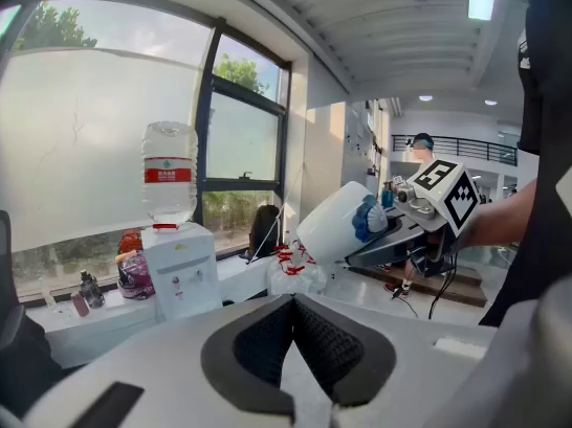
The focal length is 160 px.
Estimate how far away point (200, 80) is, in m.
0.90
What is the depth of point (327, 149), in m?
1.42
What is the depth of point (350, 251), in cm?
17.8
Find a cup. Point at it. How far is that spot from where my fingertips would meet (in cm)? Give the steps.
Where the fingertips would meet: at (305, 285), depth ≈ 11.0 cm
Cup: at (349, 219), depth ≈ 16.5 cm
Ahead = object depth - fingertip depth = 16.5 - 11.0 = 5.5 cm
Right of the fingertips ≈ 5.1 cm
Down from the fingertips ≈ -4.6 cm
Total distance = √(ahead² + right² + down²) = √(5.5² + 5.1² + (-4.6)²) = 8.8 cm
